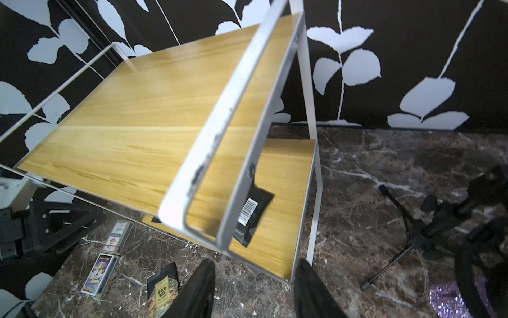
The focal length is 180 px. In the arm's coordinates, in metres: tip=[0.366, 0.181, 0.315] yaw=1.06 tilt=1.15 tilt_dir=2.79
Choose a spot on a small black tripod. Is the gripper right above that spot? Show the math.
Small black tripod: at (450, 213)
Spot straight below the gripper: (305, 299)
Offset right in the picture ≈ 0.179 m
Offset up in the picture ≈ 0.063 m
Picture right, in the arm's axes = (cos(yaw), sin(yaw)) = (cos(1.06), sin(1.06)) = (0.489, 0.872)
Picture up, in the arm's axes = (-sin(yaw), cos(yaw)) = (-0.872, 0.489)
Move = offset right * picture right + offset up * picture up = 0.179 * (0.489, 0.872) + 0.063 * (-0.872, 0.489) = (0.033, 0.187) m
Goal = tip + move = (0.366, 0.181) + (0.033, 0.187) = (0.399, 0.368) m
Length of the move = sqrt(0.033^2 + 0.187^2) = 0.190 m
Lined up (within 0.02 m)? 0.190 >= 0.02, so no
